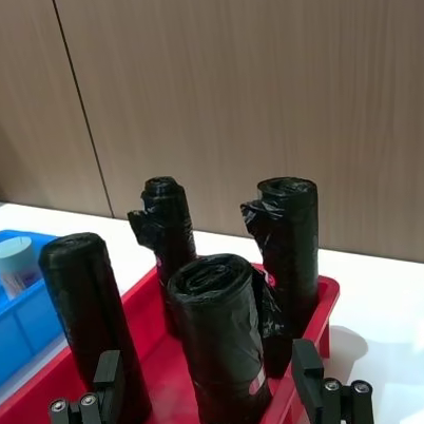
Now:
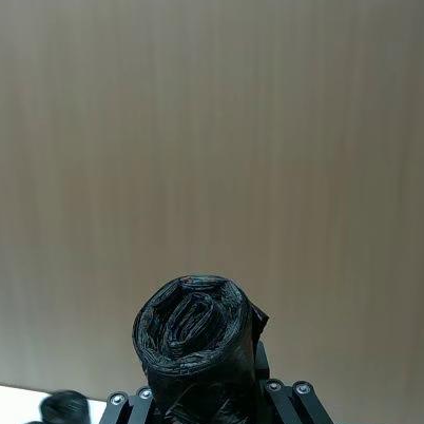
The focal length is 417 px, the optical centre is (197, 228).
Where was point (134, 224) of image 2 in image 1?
[345, 19]
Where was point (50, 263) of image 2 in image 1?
[242, 87]
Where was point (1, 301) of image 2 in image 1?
[191, 139]
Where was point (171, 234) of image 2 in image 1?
[394, 24]
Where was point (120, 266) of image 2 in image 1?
[324, 79]
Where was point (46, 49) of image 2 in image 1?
out of view
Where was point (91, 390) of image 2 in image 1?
hidden
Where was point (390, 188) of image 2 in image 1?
out of view
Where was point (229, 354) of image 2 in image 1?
on the gripper
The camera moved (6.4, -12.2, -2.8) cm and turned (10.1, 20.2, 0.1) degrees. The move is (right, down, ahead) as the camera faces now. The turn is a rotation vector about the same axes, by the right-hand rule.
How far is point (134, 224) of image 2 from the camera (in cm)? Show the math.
In image 1: (345, 19)
Lens distortion: small
Without the rotation = (345, 19) rotated by (-10.1, -20.2, -0.1) degrees = (187, 113)
Parallax in y = 113 - 224 = -111 px
Pixels from centre = 113 - 228 = -115 px
Depth = (focal length × move down - pixels from centre × move ahead) / parallax = (417 × (-12.2) - (-115) × (-2.8)) / (-111) = (-5087.4 - 322) / (-111) = -5409.4 / (-111) = 48.7 cm
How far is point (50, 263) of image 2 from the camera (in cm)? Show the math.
In image 1: (242, 87)
Lens distortion: small
Without the rotation = (242, 87) rotated by (-10.1, -20.2, -0.1) degrees = (93, 163)
Parallax in y = 163 - 263 = -100 px
Pixels from centre = 163 - 228 = -65 px
Depth = (focal length × move down - pixels from centre × move ahead) / parallax = (417 × (-12.2) - (-65) × (-2.8)) / (-100) = (-5087.4 - 182) / (-100) = -5269.4 / (-100) = 52.7 cm
